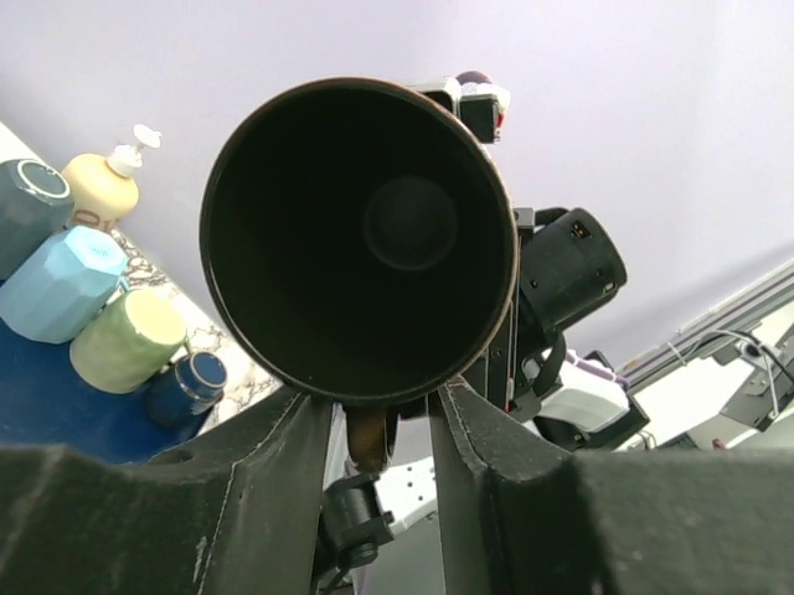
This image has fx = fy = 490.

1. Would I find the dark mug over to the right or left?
left
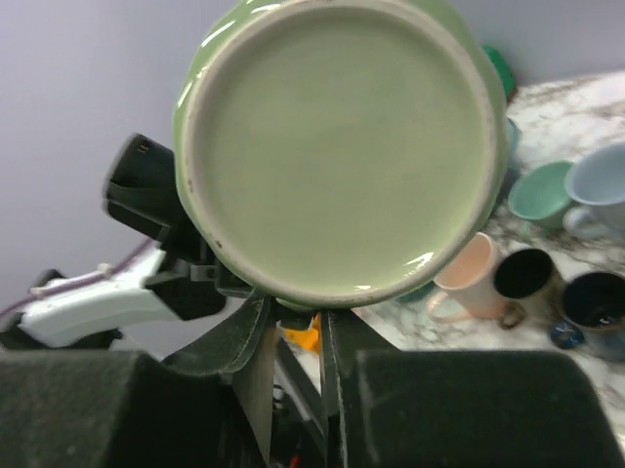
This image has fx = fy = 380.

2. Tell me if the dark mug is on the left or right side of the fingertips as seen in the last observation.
right
